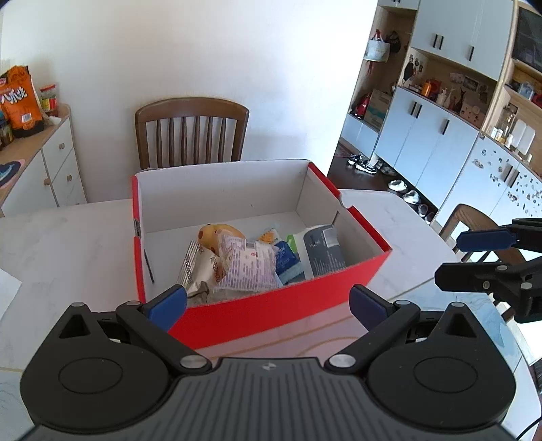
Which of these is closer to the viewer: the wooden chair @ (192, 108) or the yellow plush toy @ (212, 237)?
The yellow plush toy.

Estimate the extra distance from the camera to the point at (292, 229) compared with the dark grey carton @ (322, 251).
11.0 cm.

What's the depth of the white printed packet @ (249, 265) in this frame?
26.5 cm.

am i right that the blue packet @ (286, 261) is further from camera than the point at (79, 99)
No.

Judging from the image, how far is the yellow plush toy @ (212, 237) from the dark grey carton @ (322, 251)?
14.7 cm.

